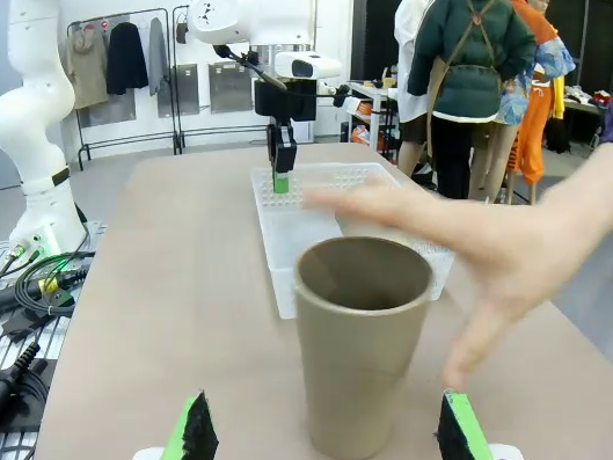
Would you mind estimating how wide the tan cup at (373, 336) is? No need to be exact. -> 0.07 m, roughly.
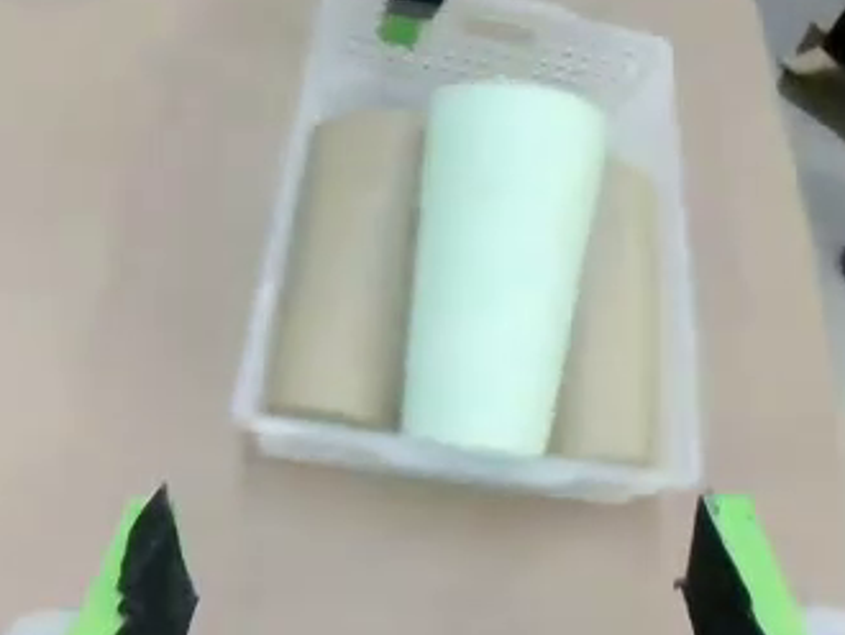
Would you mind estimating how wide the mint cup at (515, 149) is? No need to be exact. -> 0.07 m, roughly.
